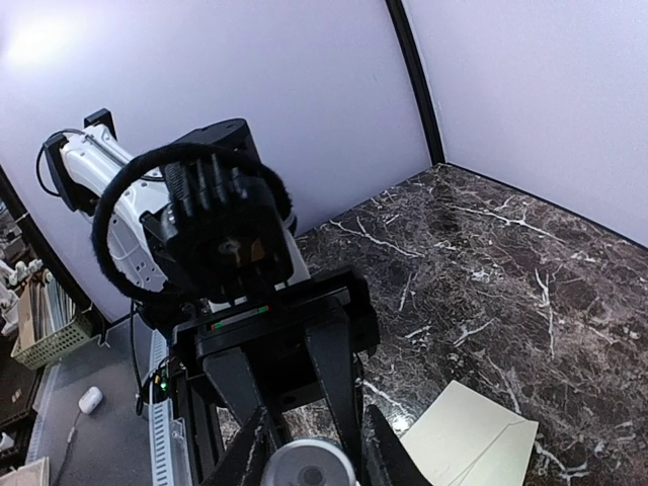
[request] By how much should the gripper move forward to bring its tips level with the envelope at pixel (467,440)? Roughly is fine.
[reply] 13 centimeters.
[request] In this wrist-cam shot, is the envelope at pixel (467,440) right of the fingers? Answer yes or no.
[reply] yes
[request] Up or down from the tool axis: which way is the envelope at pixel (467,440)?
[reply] Down.
